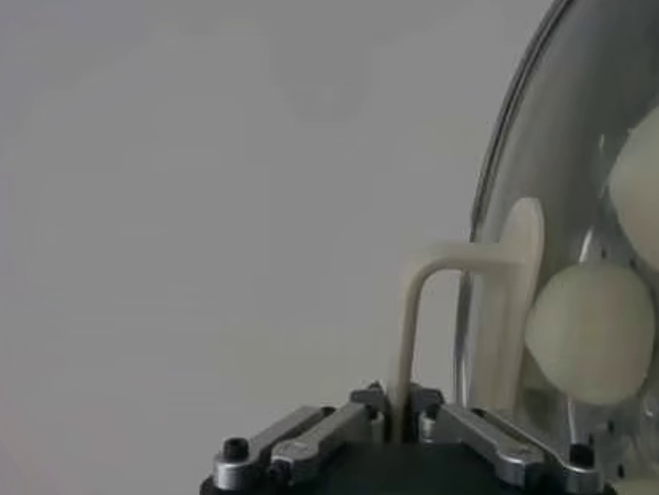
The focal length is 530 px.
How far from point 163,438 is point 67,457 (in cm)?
9.8

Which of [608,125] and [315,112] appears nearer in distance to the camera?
[608,125]

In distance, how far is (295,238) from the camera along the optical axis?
1.694 ft

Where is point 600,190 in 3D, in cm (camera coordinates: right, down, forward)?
(14.7, -3.1, 27.3)

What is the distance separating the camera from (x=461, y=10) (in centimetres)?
46.8

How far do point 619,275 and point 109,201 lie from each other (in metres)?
0.433

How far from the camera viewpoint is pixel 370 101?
0.487 metres

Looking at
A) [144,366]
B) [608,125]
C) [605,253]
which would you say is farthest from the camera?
[144,366]

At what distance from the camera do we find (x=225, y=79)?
478 mm

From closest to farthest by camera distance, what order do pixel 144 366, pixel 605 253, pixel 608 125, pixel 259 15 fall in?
pixel 608 125, pixel 605 253, pixel 259 15, pixel 144 366

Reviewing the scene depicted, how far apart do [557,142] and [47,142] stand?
43.4 centimetres

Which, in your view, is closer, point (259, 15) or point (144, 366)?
point (259, 15)

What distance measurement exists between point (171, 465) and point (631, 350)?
49.5cm

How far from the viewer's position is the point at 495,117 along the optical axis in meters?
0.487

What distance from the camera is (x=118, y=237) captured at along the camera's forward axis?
51.0 centimetres

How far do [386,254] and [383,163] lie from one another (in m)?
0.090

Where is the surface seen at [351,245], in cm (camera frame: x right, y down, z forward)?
(2.3, -0.2, 52.0)

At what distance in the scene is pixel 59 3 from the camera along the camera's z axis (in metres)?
0.463

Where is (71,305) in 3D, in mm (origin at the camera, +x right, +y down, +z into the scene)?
(-247, 56, 523)

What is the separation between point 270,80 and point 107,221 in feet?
0.653

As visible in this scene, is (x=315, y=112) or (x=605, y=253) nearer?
(x=605, y=253)

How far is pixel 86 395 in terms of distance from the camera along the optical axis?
54.4 cm

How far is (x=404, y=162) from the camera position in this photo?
1.643ft
